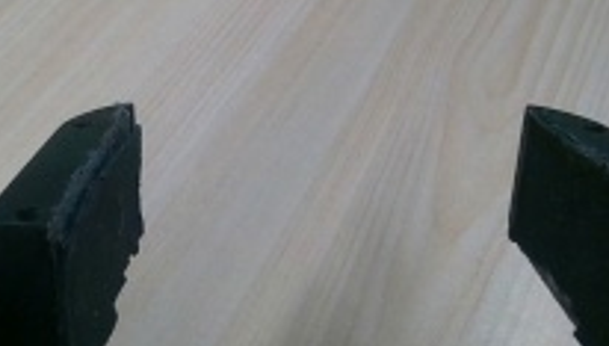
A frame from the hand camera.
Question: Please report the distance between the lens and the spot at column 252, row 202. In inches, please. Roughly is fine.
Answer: 7 in

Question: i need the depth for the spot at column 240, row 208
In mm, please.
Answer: 169 mm

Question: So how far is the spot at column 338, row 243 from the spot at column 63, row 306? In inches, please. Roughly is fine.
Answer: 4 in

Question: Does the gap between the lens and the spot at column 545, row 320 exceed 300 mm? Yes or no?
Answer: no

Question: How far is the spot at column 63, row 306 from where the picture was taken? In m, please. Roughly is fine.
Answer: 0.07 m

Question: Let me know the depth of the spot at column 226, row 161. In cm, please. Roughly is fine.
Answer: 18 cm

